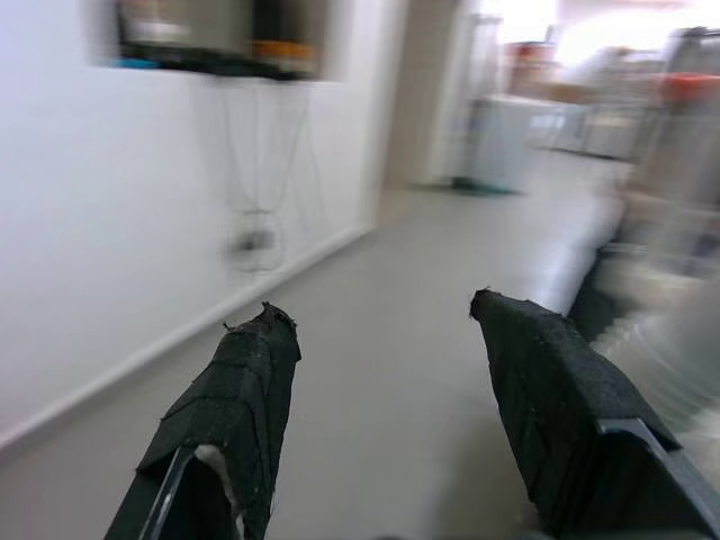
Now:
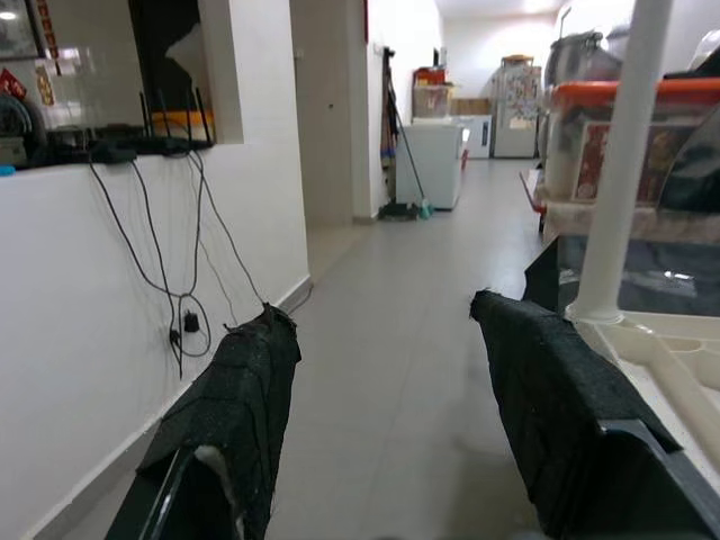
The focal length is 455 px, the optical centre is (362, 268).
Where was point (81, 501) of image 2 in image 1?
[152, 366]
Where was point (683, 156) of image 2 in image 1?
out of view
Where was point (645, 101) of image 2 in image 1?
out of view
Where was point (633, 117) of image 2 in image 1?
out of view
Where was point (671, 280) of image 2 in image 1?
out of view
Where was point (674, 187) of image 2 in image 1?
out of view
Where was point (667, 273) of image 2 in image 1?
out of view
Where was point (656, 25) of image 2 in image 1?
out of view
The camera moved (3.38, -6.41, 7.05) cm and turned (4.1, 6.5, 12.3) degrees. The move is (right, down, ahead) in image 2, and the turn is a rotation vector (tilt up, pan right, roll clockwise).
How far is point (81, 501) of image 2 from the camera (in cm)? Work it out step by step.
Same point in image 1: (152, 366)
Lens distortion: small
Corrected for the turn = (152, 366) rotated by (-4.1, -6.5, -12.3) degrees = (113, 460)
Disparity in y = 460 - 501 = -41 px
Pixels from centre = 460 - 268 = 192 px
Depth = (focal length * move down - pixels from centre * move ahead) / disparity = (455 * (-6.41) - 192 * 7.05) / (-41) = (-2916.55 - 1353.6) / (-41) = -4270.15 / (-41) = 104.1 cm
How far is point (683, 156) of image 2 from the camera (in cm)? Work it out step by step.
Same point in image 1: out of view, so can't triangulate
Depth by eye: about 98.4 cm
